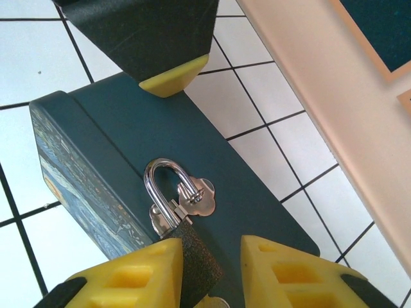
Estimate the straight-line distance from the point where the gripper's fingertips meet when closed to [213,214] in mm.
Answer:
37

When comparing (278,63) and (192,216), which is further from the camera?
(278,63)

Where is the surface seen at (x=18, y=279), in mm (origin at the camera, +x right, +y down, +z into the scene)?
(-137, 90, 184)

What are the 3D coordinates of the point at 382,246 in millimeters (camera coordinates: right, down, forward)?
(257, 131, 365)

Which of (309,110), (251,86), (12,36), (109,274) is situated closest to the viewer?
(109,274)

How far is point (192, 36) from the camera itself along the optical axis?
0.103 m

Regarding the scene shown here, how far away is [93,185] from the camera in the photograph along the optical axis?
126 mm

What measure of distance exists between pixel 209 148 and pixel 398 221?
386 mm

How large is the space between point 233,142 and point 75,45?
0.700 ft

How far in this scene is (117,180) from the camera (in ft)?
0.381

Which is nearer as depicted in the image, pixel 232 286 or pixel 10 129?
pixel 232 286

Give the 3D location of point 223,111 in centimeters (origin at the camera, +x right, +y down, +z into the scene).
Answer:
(2.4, -5.9, 33.5)

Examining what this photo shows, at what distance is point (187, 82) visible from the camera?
134 millimetres

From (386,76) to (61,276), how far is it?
1.444 feet

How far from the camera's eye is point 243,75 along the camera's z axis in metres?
0.380

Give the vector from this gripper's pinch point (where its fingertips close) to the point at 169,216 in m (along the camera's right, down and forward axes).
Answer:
(-0.017, -0.009, 0.015)

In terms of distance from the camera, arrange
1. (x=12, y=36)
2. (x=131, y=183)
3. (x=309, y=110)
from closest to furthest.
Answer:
1. (x=131, y=183)
2. (x=12, y=36)
3. (x=309, y=110)

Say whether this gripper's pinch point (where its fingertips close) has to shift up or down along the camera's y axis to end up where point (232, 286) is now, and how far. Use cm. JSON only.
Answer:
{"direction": "down", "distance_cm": 2.7}

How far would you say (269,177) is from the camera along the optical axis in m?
0.325

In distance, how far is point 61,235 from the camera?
0.206 m

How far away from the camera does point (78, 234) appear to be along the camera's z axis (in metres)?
0.211

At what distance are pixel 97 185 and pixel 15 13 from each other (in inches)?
10.33

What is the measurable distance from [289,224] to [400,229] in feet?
1.130

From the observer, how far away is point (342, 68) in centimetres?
38.3

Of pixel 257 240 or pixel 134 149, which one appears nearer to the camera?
pixel 257 240

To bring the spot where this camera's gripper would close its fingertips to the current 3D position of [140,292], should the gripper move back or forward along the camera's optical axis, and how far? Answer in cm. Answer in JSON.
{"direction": "back", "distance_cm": 3.5}
